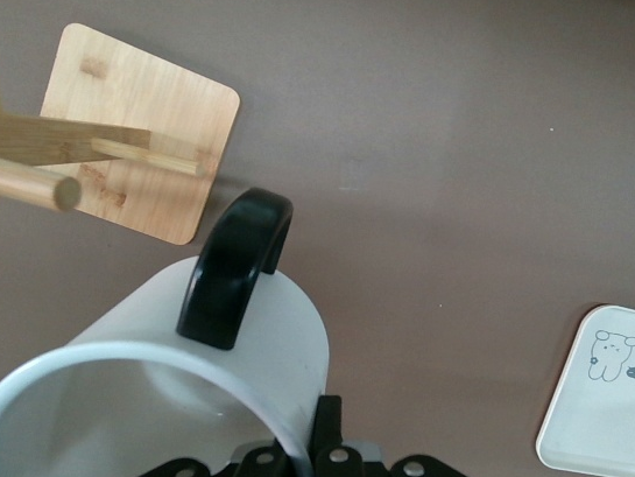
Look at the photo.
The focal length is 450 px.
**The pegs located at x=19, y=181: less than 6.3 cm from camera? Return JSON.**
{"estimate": false}

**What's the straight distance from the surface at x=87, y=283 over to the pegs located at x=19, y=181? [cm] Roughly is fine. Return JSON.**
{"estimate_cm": 38}

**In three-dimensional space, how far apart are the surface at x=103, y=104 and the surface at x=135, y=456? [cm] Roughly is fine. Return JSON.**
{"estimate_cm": 35}

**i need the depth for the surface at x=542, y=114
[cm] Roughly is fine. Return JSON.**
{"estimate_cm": 46}

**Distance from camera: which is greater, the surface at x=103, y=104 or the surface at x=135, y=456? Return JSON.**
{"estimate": "surface at x=103, y=104"}

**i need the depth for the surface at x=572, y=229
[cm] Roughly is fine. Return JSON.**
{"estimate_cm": 48}

